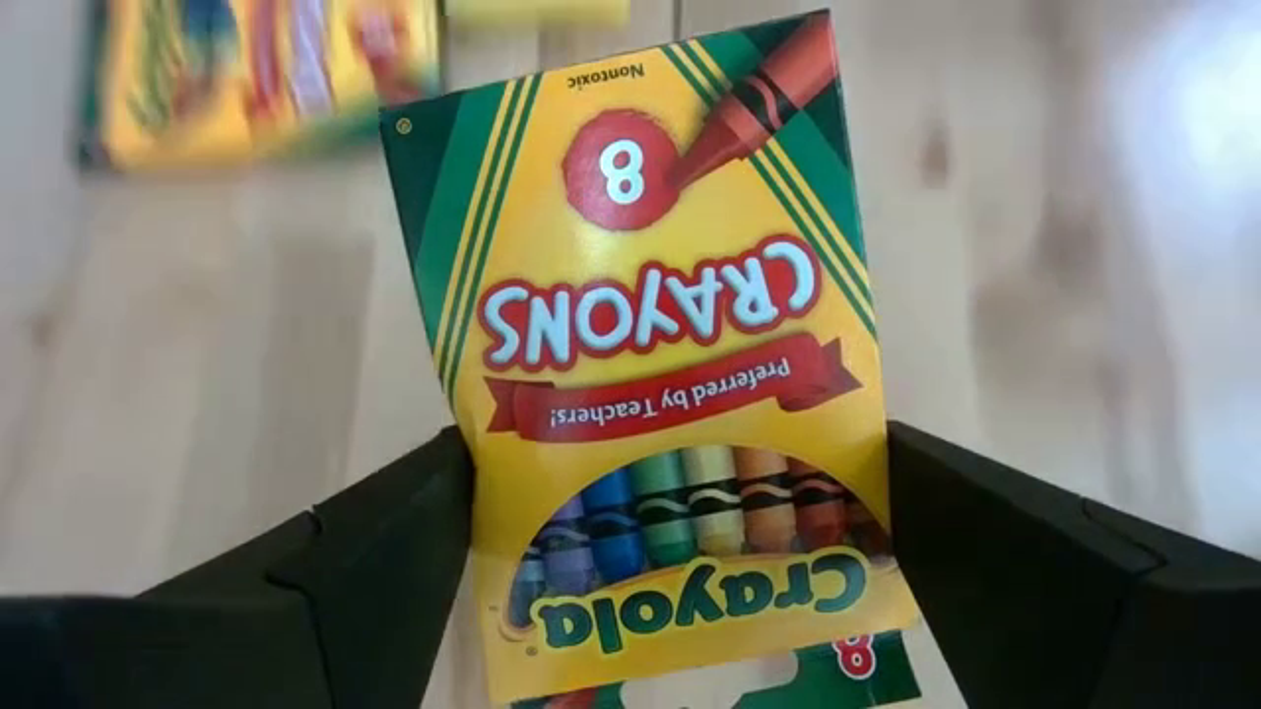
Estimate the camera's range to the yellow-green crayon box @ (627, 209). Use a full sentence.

The distance between the lens and the yellow-green crayon box @ (627, 209) is 9.4 cm.

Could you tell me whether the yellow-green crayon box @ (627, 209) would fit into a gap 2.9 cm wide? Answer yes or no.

No

